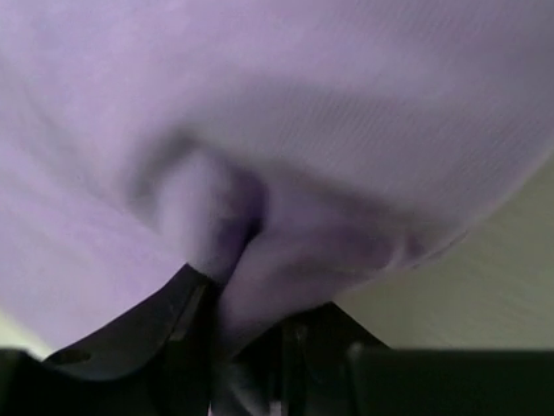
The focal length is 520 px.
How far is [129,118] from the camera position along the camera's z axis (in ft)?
0.481

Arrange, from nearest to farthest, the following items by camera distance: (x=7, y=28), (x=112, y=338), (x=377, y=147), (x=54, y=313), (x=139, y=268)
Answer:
(x=112, y=338) < (x=377, y=147) < (x=7, y=28) < (x=139, y=268) < (x=54, y=313)

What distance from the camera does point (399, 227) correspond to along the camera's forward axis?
0.111 meters

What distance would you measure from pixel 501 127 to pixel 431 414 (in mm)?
72

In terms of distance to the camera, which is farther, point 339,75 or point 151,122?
point 151,122

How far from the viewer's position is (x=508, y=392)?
0.110 feet

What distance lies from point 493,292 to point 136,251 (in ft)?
0.394

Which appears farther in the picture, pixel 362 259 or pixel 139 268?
pixel 139 268

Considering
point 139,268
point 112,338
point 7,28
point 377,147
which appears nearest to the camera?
point 112,338

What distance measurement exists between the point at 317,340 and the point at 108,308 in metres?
0.164

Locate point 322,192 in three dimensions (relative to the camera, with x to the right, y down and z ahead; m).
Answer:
(0.010, -0.004, 0.116)

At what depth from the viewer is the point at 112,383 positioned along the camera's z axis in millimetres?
55

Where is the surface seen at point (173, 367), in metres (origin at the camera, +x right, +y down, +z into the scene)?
(-0.017, 0.026, 0.085)

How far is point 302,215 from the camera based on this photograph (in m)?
0.116

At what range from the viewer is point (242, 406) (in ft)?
0.370

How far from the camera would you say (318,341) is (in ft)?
0.280

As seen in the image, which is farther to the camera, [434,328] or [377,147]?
[434,328]

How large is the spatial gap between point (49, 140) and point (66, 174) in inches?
0.54

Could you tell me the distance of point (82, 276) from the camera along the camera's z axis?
0.224m

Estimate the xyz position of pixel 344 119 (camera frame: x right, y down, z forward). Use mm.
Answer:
(14, -18, 107)

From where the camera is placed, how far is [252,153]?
0.123 metres

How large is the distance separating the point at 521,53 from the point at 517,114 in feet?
0.034

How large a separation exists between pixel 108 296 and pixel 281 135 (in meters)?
0.137
